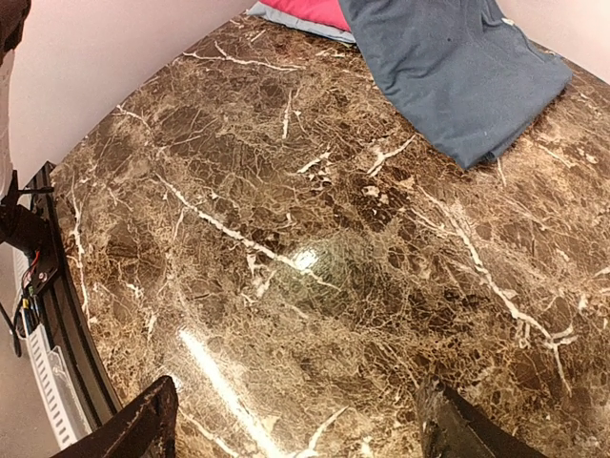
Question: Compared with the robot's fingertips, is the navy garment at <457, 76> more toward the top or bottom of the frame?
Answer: top

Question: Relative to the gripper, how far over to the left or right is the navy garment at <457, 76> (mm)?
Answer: 181 mm right

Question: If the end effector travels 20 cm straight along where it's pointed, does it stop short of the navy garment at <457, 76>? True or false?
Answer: true

